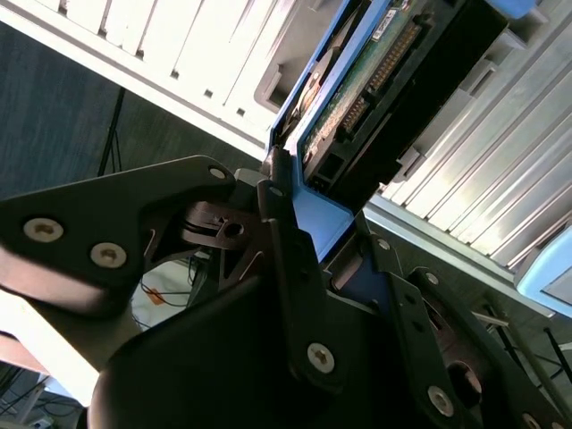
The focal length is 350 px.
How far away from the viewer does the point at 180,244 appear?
0.347 feet

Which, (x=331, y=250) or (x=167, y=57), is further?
(x=167, y=57)

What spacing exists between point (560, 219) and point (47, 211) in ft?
1.893

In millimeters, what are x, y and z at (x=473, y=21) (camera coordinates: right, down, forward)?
(53, -54, 99)

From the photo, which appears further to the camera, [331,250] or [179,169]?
[331,250]

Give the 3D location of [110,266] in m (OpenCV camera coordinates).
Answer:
(-0.033, 0.010, 0.066)

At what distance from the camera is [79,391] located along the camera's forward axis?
2.53 inches

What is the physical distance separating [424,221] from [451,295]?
380 mm

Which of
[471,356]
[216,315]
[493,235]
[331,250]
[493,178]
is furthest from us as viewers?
[493,235]

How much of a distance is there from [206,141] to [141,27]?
91.6cm

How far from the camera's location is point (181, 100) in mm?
395

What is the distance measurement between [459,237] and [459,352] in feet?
1.397

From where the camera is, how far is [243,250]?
0.111m

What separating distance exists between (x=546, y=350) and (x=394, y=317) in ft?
7.672

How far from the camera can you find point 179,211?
0.103 meters

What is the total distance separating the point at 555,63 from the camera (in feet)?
1.209

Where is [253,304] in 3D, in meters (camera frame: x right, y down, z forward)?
(-0.007, 0.020, 0.077)

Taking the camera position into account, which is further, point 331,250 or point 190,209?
point 331,250

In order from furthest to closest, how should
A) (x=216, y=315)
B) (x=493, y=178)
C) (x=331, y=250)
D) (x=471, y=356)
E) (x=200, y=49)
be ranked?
(x=493, y=178) → (x=200, y=49) → (x=331, y=250) → (x=471, y=356) → (x=216, y=315)

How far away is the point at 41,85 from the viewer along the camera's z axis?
116.0cm

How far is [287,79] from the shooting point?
0.369 metres

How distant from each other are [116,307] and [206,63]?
356 millimetres

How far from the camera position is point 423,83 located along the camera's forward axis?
108mm
